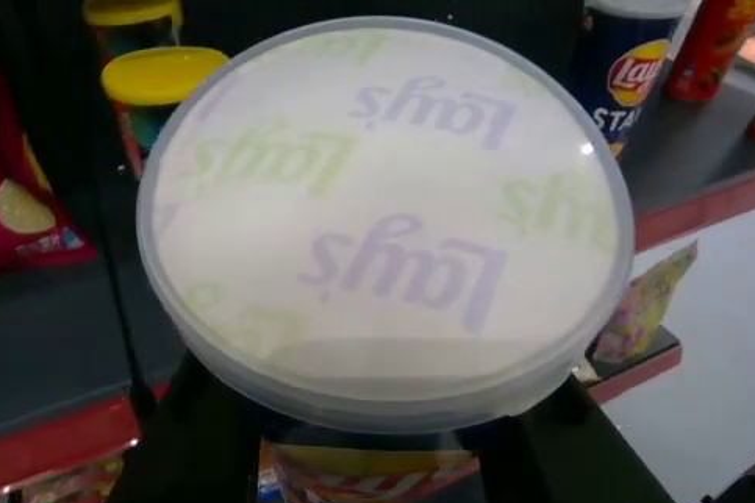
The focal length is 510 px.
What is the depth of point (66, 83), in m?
0.494
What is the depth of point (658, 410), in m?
1.487
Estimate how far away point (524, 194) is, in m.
0.070
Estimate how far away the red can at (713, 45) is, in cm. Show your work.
Actual size ≈ 6.6 cm
Opposite edges: (690, 32), (733, 57)
Apparent size = √((733 − 690)² + (57 − 32)²) = 50 px
Depth = focal length × actual size ÷ apparent size = 510 × 6.6 ÷ 50 = 67.3 cm
